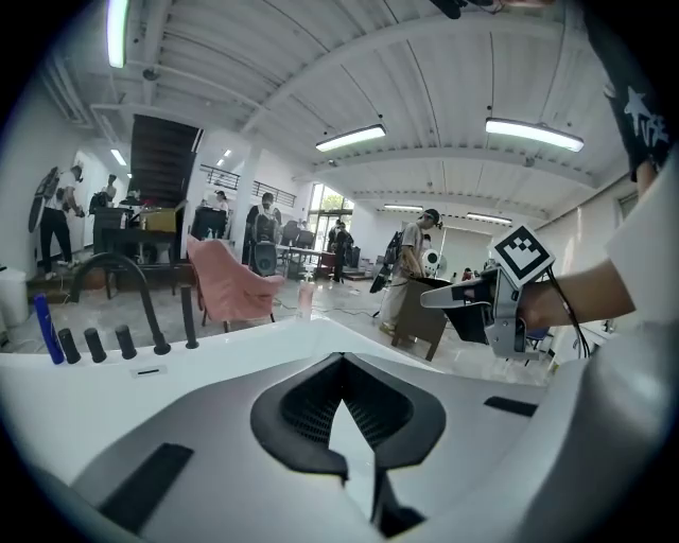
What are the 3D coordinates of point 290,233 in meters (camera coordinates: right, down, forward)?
(-1.296, -1.009, 4.021)

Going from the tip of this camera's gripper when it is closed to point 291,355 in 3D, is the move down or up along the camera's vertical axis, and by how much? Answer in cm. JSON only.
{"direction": "down", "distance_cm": 30.7}

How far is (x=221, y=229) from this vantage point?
2332 millimetres

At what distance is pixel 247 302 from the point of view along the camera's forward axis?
1.10 m

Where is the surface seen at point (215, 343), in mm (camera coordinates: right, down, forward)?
(-409, 234, 427)

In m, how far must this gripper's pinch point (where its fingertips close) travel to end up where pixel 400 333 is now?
1.78

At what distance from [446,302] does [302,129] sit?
10.948 ft

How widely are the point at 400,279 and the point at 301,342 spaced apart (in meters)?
1.46

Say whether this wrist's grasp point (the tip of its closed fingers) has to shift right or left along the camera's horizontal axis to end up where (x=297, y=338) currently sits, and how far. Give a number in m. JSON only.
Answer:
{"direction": "left", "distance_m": 0.195}

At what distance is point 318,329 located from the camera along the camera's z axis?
0.75 m

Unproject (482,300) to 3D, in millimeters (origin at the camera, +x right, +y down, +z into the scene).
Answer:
(182, 36, 164)

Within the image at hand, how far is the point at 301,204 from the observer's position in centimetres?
589.6

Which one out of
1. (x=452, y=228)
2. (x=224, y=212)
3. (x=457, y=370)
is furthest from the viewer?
(x=452, y=228)

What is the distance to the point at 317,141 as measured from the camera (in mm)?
2532

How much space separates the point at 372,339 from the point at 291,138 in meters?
3.69

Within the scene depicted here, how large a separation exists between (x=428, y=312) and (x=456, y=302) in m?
1.52

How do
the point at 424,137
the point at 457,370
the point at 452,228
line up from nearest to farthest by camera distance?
1. the point at 457,370
2. the point at 424,137
3. the point at 452,228

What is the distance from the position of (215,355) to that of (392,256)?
1831mm

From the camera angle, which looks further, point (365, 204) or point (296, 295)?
point (365, 204)

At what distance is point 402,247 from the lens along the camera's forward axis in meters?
1.74

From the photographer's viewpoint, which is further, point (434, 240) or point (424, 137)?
point (434, 240)

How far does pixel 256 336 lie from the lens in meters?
0.54

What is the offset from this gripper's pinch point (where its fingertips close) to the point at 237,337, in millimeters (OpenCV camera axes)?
(-375, 181, 383)

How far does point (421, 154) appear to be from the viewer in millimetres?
2121

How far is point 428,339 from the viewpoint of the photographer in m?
1.47

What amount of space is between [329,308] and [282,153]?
322.9 centimetres

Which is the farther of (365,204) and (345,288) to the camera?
(365,204)
